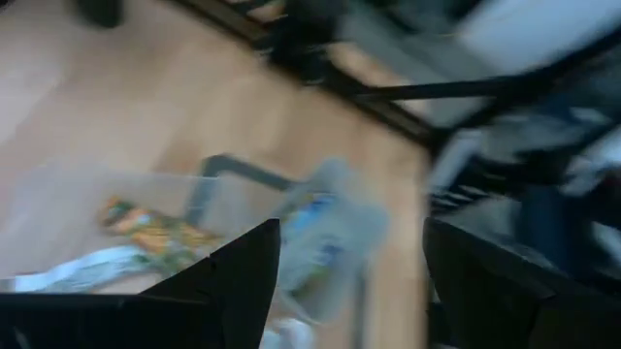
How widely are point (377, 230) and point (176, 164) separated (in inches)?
11.81

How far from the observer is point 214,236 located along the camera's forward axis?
16.00 inches

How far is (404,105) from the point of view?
2.359ft

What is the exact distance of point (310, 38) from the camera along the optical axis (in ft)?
1.817

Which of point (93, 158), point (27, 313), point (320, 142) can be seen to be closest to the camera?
point (27, 313)

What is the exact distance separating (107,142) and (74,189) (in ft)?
0.230

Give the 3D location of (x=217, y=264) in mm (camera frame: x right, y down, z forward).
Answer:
(-21, 19, 70)

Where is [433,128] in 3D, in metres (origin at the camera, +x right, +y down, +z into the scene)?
(0.278, -0.114, 0.726)

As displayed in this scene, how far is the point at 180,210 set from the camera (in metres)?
0.400

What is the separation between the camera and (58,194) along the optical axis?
341 millimetres

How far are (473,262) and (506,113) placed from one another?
0.623m

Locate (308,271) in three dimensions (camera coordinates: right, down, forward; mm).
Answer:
(-7, 128, 424)

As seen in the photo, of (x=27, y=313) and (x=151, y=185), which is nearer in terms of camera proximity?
(x=27, y=313)

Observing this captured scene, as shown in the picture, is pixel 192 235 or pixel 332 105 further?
pixel 332 105

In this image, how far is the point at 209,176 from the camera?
0.437 m

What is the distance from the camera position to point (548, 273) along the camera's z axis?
6.5cm

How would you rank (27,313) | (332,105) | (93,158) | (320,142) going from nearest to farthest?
(27,313) < (93,158) < (320,142) < (332,105)

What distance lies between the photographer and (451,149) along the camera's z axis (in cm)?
65.2

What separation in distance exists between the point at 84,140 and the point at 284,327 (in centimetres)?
32.3

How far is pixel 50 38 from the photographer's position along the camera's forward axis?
15.92 inches

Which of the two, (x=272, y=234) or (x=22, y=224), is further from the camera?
(x=22, y=224)

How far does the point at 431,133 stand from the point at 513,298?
71.4cm

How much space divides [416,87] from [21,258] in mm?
615
